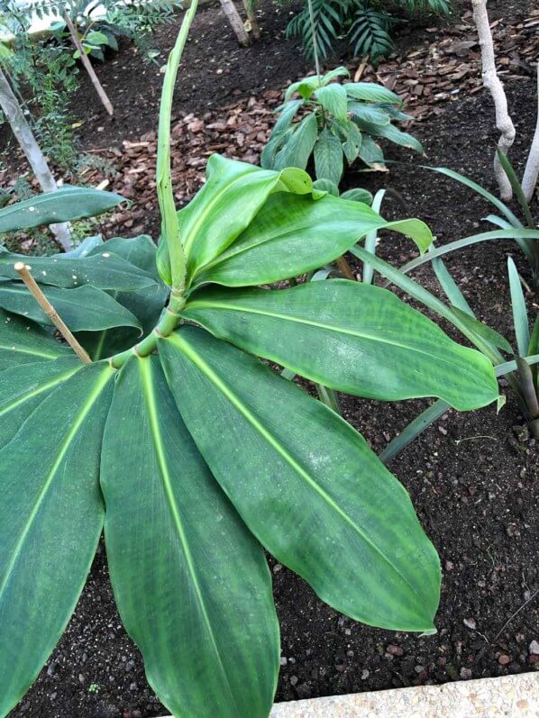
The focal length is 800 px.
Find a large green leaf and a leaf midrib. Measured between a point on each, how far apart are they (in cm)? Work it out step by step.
Large green leaf: pixel (350, 341), depth: about 75.0 cm
Leaf midrib: pixel (173, 508), depth: about 70.6 cm
Difference in the image plane: about 22.0 cm
Depth difference = 75.0 - 70.6 = 4.4 cm
Straight-line distance = sqrt(difference in the image plane^2 + depth difference^2) = sqrt(22.0^2 + 4.4^2) = 22.4 cm
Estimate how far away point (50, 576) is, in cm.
67.8
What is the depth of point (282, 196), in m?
0.844
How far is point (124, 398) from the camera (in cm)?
76.8
